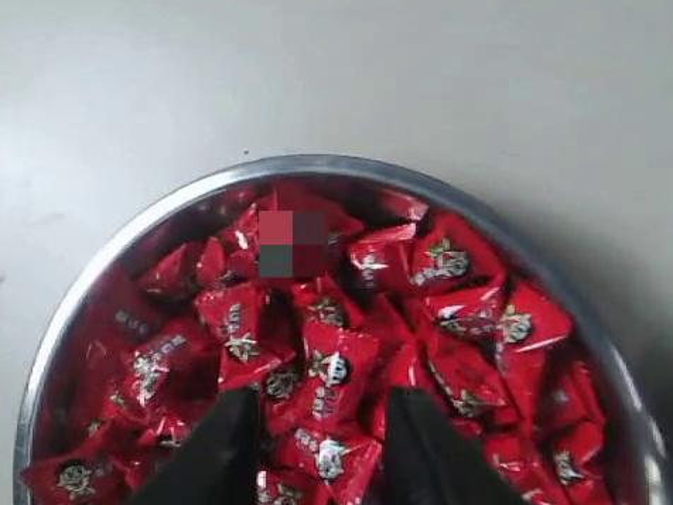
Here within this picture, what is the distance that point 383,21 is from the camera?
0.953 feet

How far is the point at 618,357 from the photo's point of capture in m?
0.22

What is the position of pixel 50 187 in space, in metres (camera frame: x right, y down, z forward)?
(-0.136, -0.031, 0.331)

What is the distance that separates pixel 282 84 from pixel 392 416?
0.22 m

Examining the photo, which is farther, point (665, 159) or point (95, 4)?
point (95, 4)

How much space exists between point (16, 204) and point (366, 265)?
183 mm

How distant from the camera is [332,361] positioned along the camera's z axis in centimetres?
25.6

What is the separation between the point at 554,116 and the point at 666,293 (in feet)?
0.25

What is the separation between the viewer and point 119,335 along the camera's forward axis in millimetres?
270

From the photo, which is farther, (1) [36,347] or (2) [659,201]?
(1) [36,347]

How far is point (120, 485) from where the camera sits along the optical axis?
273 millimetres

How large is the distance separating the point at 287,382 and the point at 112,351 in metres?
0.07

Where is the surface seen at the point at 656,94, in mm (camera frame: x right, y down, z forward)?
(116, -57, 256)

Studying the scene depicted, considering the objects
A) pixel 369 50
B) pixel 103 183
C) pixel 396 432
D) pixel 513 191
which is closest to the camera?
pixel 396 432

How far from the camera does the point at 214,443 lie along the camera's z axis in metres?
0.09

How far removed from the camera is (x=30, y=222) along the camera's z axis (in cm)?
33.2

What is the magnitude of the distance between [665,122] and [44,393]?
10.11 inches

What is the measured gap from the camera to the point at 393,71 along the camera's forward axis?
287 millimetres

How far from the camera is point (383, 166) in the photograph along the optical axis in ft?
0.81

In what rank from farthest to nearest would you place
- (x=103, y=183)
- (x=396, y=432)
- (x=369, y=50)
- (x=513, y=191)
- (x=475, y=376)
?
(x=103, y=183) → (x=369, y=50) → (x=513, y=191) → (x=475, y=376) → (x=396, y=432)

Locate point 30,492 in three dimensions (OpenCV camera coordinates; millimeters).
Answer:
(-117, 92, 266)

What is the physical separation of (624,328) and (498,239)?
0.06 meters

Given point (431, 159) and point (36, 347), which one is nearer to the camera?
point (431, 159)
